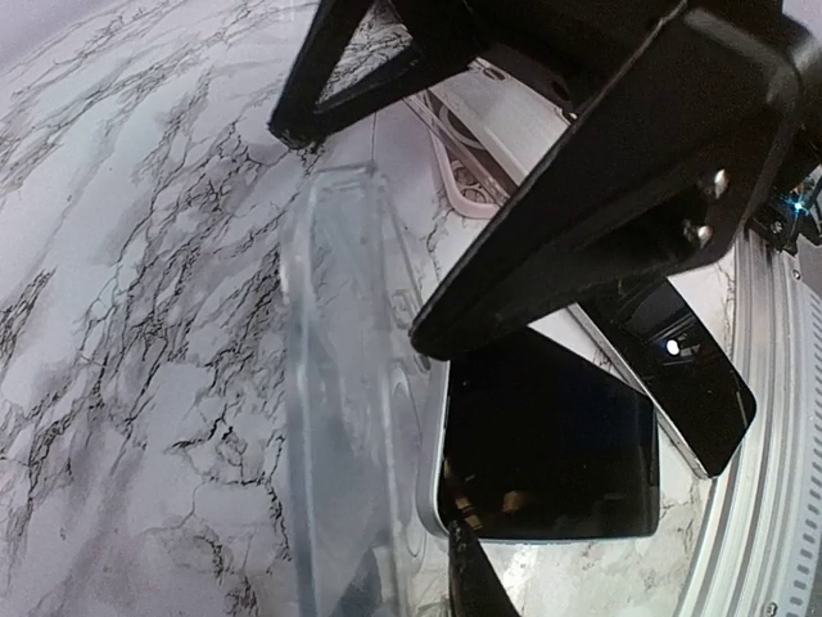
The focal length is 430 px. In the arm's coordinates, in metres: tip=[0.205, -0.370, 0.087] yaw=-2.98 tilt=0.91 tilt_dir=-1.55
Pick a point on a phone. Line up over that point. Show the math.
Phone: pixel (640, 321)
Spot straight below the gripper: (391, 533)
Gap right in the image ~ 0.135 m
Gap up in the image ~ 0.101 m
Image right, in the arm's axes = (cos(yaw), sin(yaw)) = (cos(-2.98), sin(-2.98)) = (-0.987, -0.161)
Image up, in the arm's axes = (-sin(yaw), cos(yaw)) = (0.161, -0.987)
Move = gap right * image right + gap up * image up = 0.135 * (-0.987, -0.161) + 0.101 * (0.161, -0.987) = (-0.117, -0.121) m
New position = tip + move = (0.205, -0.370) + (-0.117, -0.121) = (0.088, -0.491) m
Distance to move = sqrt((-0.117)**2 + (-0.121)**2) = 0.168 m
Lined up to begin with (within 0.02 m)? 0.168 >= 0.02, so no
